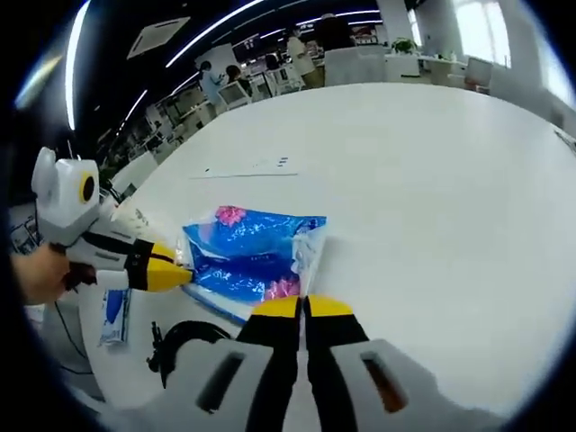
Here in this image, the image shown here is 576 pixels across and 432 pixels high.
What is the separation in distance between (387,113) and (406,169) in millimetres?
207

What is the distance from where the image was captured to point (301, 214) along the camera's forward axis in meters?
0.208

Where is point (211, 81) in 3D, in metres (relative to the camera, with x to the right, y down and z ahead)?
(-1.471, -2.220, 2.433)

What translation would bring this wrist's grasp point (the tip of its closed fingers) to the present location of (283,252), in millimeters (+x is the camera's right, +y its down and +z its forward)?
(-22, -23, 19)

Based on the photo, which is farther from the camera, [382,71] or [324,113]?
[382,71]

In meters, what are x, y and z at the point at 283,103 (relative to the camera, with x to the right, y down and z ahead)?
(-0.052, -0.401, 0.620)

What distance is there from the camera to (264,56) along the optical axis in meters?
2.532

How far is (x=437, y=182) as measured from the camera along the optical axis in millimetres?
177

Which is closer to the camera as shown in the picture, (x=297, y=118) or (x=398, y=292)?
(x=398, y=292)

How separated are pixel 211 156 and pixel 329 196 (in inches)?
14.62

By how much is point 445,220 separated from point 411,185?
0.059m

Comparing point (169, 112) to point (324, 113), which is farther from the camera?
point (169, 112)

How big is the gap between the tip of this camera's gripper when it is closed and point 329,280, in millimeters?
26

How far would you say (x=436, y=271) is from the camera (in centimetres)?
11.9

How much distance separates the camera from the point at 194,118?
359.7 cm

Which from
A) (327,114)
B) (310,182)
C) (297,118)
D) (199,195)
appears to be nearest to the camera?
(310,182)

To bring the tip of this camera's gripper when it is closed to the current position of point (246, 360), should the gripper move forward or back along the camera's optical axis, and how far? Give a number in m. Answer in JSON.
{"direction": "back", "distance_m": 0.080}

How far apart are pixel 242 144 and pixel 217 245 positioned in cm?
32.7

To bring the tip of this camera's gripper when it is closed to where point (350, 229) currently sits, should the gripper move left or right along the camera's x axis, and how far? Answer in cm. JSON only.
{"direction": "right", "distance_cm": 4.0}

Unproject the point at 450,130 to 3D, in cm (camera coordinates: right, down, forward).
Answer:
(27.9, -14.6, 23.7)

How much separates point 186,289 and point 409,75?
5.077 m

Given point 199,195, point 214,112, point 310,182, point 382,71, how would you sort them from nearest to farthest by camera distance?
point 310,182 → point 199,195 → point 382,71 → point 214,112

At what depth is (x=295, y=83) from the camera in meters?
2.281

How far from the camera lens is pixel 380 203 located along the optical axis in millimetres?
185

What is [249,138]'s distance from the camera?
1.444 ft

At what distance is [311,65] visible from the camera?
2.022 m

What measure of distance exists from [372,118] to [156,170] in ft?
2.702
